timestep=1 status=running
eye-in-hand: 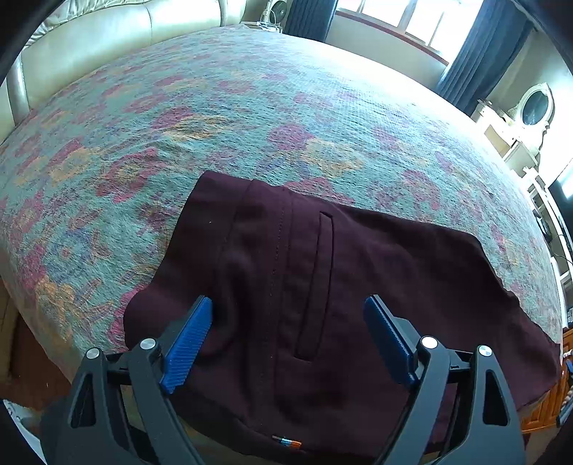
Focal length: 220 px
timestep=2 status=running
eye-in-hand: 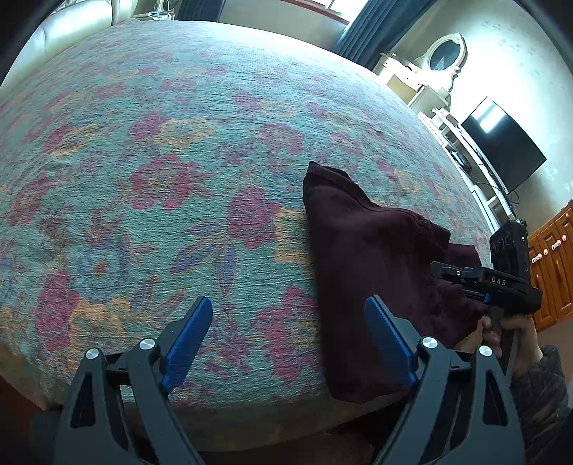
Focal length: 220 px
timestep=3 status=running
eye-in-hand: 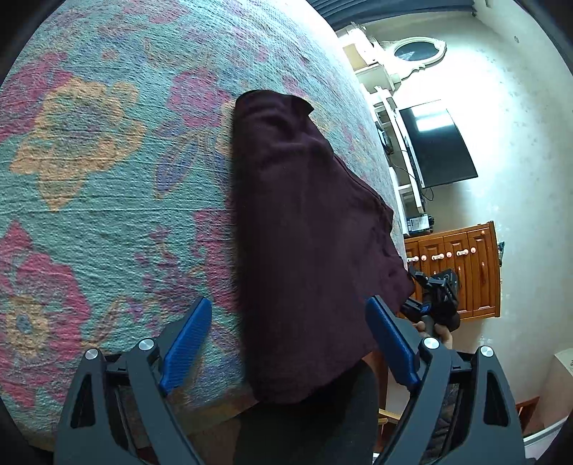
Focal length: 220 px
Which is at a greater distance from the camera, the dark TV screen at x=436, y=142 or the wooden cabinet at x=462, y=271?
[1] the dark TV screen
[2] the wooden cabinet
[1] the dark TV screen
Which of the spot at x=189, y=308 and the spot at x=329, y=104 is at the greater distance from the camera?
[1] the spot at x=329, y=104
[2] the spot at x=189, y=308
[1] the spot at x=329, y=104
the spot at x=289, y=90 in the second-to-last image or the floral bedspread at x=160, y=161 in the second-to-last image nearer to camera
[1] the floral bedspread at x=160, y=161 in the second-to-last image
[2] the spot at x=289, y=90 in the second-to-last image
[1] the floral bedspread at x=160, y=161 in the second-to-last image
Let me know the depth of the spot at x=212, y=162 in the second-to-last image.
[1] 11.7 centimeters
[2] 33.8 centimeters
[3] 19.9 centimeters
[3] 19.9 centimeters
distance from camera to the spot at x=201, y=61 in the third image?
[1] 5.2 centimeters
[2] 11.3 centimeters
[2] 11.3 centimeters
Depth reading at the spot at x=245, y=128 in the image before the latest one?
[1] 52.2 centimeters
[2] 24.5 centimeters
[2] 24.5 centimeters
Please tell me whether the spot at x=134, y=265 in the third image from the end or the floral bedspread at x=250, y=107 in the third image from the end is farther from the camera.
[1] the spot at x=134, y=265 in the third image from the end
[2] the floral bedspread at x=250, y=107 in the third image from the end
[2] the floral bedspread at x=250, y=107 in the third image from the end
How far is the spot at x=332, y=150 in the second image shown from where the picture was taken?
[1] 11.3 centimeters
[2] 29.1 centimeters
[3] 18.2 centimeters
[2] 29.1 centimeters
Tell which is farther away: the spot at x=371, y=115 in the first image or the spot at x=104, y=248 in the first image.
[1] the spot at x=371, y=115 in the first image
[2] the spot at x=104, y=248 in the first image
[1] the spot at x=371, y=115 in the first image
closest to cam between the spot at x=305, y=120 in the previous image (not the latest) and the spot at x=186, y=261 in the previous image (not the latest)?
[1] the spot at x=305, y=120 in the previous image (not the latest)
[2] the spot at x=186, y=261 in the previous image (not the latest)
[2] the spot at x=186, y=261 in the previous image (not the latest)
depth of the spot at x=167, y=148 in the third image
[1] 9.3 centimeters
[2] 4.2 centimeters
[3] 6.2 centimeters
[1] 9.3 centimeters
